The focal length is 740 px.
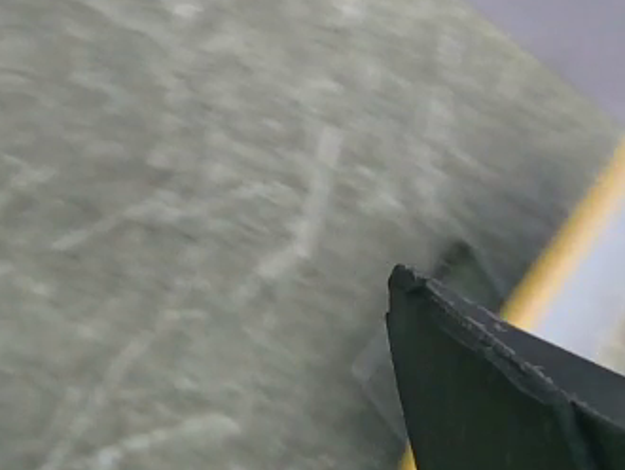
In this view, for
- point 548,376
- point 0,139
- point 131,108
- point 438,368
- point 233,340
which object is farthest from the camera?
point 233,340

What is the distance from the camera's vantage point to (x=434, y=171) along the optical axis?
611mm

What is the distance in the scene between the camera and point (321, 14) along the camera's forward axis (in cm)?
55.8

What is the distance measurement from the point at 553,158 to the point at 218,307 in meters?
0.361

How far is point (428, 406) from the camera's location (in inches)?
5.06

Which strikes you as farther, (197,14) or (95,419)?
(197,14)

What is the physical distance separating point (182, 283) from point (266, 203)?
0.277 feet

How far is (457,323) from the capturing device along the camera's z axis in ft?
0.377

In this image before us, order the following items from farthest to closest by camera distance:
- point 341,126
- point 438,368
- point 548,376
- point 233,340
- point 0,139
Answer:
point 341,126 > point 233,340 > point 0,139 > point 438,368 > point 548,376

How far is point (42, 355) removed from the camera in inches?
16.64

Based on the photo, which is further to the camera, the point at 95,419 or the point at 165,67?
the point at 165,67

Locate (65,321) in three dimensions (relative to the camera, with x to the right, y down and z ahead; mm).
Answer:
(-148, 52, 431)

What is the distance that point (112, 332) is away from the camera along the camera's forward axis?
1.471 feet

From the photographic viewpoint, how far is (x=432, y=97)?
61.6 centimetres

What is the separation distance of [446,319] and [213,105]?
1.325ft

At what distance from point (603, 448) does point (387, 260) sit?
502mm

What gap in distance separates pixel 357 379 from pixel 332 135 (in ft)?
0.586

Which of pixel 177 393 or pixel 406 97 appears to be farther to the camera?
pixel 406 97

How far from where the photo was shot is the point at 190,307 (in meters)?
0.479

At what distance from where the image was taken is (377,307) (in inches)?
22.34

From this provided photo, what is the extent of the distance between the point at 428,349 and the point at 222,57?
0.413m

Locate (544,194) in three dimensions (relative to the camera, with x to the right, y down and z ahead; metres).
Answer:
(0.200, -0.037, 0.682)

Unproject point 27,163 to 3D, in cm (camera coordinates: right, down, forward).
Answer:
(-17.0, -4.2, 42.4)
